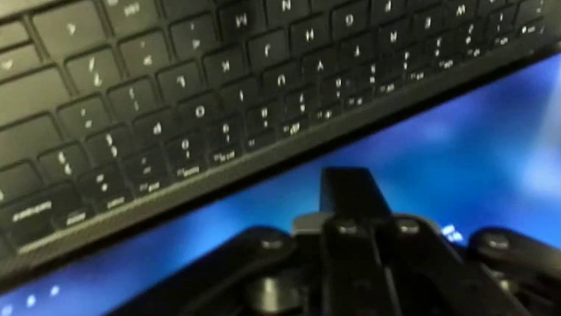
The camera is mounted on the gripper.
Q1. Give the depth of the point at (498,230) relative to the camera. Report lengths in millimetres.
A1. 127 millimetres

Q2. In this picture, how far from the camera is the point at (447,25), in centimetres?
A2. 25.9 centimetres

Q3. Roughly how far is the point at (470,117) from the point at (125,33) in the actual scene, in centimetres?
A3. 18.6 centimetres

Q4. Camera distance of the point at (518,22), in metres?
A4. 0.286 metres

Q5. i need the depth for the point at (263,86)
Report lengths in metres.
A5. 0.230 metres

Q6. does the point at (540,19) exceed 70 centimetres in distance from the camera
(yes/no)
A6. No

